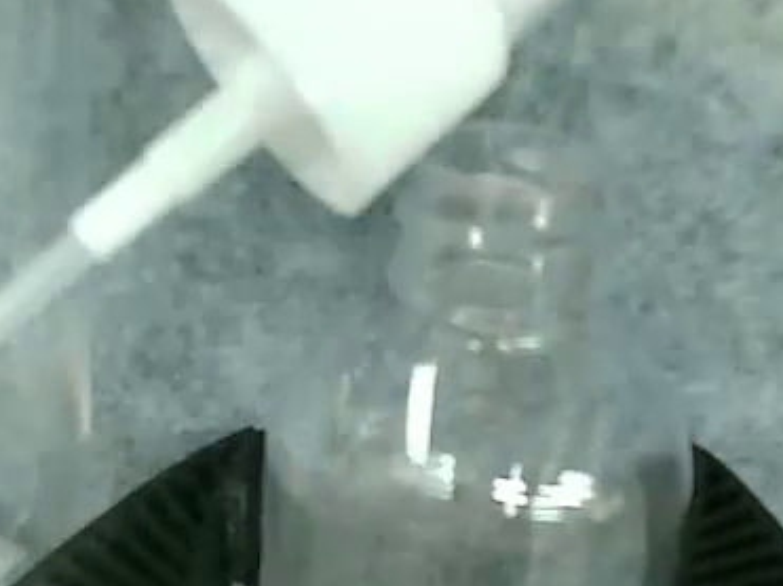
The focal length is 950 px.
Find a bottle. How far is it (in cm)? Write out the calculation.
Position in the image: (478, 494)
Endpoints: (270, 454), (688, 458)
Size in pixels = √((688 - 270)² + (458 - 454)²) = 418 px
True size ≈ 4.8 cm
Depth = focal length × true size / size in pixels = 950 × 4.8 / 418 = 10.9 cm
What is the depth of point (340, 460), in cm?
10.6
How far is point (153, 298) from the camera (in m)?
0.111
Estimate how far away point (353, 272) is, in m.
0.107
